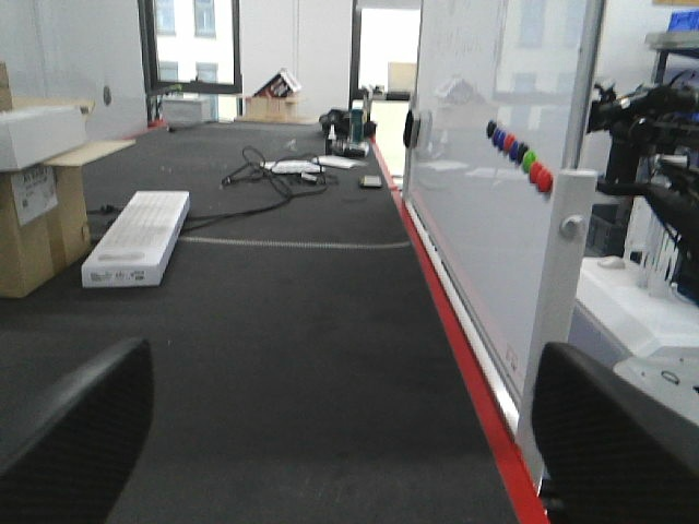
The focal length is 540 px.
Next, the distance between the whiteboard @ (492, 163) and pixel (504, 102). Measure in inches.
3.8 inches.
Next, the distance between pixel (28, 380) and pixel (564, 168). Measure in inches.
29.5 inches.
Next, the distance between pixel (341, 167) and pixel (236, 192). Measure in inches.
22.6 inches.
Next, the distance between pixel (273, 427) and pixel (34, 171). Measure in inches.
26.2 inches.
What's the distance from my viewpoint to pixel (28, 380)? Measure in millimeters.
761 millimeters.
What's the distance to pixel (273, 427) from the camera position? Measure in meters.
0.685 meters.
